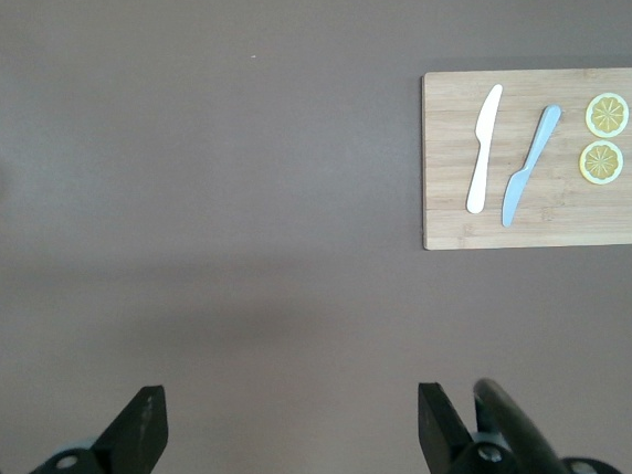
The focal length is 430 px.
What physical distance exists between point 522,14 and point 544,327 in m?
0.433

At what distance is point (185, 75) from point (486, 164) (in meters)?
0.424

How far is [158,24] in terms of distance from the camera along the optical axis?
571 millimetres

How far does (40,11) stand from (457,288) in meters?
0.682

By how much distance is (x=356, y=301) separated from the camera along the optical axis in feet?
1.974

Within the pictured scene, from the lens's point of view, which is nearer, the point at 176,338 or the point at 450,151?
the point at 450,151

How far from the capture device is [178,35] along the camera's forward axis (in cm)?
57.2

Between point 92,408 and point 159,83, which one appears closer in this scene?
point 159,83

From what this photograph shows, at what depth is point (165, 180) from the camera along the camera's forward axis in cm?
58.9

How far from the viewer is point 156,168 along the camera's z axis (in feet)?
1.928

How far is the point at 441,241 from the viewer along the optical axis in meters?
0.583

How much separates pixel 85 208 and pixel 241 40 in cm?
31.5

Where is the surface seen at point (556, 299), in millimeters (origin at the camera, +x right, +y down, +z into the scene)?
(341, 89, 600)

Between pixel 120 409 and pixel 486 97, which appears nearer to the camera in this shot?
pixel 486 97

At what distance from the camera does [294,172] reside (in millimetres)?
587

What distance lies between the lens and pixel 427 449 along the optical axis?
0.437 ft

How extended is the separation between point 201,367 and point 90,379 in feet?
0.533

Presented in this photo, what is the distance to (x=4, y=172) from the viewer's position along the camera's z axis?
58.9 centimetres

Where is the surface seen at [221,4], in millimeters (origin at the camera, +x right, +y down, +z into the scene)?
(-126, -311, 568)

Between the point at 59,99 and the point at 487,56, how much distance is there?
58.5 cm

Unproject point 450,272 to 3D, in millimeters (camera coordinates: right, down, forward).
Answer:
(188, 50, 597)
